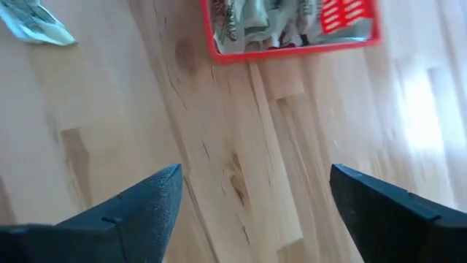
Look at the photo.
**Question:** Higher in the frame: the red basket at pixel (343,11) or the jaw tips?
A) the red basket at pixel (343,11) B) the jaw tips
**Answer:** A)

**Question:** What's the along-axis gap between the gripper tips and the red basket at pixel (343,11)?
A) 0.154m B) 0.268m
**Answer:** A)

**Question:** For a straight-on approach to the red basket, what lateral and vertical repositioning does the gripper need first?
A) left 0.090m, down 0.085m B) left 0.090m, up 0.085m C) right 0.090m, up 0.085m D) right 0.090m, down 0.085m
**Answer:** C)

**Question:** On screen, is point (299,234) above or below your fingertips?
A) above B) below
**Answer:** B)

